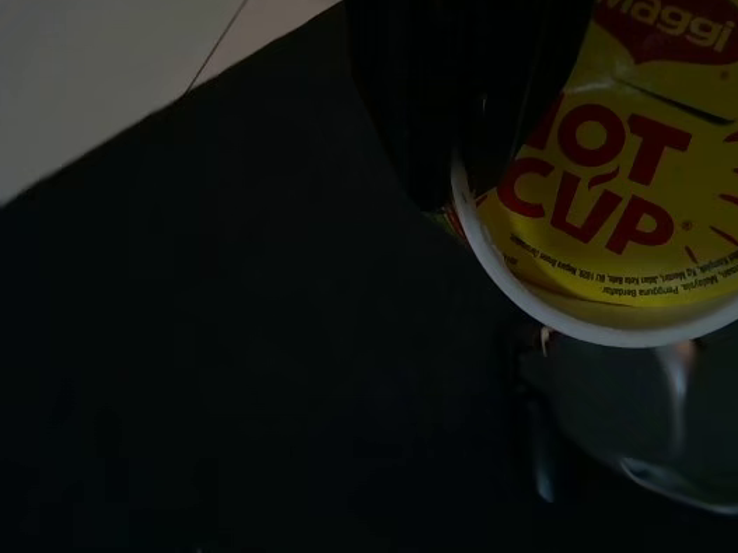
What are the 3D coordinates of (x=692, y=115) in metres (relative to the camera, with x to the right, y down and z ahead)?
(0.065, -0.033, 0.106)

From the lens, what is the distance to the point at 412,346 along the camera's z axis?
1.986ft

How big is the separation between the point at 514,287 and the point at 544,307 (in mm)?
10

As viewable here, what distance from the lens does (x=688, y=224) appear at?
111mm

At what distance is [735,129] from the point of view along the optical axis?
4.14 inches

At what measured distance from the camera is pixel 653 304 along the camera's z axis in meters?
0.114

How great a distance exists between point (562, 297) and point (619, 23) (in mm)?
57

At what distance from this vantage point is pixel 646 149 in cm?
11.0

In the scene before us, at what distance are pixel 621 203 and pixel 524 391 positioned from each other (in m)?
0.492

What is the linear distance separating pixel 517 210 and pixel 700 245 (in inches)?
1.53

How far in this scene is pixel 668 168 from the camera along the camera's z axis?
11.0 cm

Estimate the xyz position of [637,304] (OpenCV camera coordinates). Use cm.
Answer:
(5.8, 0.6, 11.5)

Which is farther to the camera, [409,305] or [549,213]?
[409,305]

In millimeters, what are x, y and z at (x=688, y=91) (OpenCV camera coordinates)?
(64, -37, 105)

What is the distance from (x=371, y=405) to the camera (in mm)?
595

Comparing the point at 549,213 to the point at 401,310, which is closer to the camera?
the point at 549,213

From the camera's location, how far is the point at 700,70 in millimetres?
104

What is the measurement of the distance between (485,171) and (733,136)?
5.9cm

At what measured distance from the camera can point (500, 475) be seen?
565mm

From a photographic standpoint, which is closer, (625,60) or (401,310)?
(625,60)
